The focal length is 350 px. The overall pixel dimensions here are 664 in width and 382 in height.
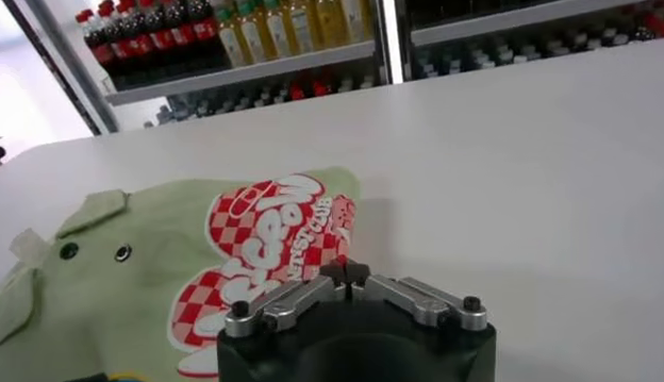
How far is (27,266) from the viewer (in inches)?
12.99

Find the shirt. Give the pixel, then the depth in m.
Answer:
[270,241], 0.257 m

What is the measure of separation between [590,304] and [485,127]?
20.8 centimetres

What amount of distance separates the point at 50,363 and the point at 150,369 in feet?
0.282

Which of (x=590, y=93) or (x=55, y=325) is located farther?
(x=590, y=93)

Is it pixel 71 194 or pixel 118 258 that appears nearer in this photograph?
pixel 118 258

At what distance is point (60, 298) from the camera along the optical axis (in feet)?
0.918

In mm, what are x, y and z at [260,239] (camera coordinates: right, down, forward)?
(-53, 36, 261)

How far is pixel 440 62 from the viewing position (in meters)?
1.146

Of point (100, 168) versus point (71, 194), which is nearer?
point (71, 194)

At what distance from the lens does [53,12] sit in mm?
1248

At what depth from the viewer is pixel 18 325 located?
0.888 feet

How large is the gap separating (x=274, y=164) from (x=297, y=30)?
71.8 cm

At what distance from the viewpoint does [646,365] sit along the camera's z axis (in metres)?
0.166

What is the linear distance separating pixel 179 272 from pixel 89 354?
0.246 feet

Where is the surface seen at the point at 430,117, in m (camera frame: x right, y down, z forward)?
(0.112, -0.083, 0.398)

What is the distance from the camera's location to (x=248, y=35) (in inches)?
39.55

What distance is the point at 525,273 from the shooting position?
21.8 centimetres
